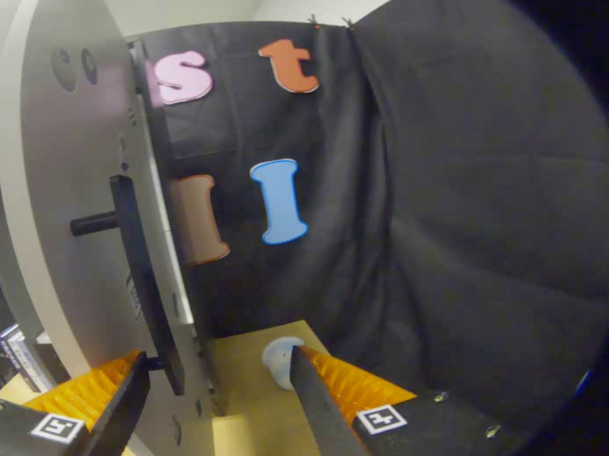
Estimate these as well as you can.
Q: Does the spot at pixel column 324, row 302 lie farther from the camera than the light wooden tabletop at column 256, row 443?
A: yep
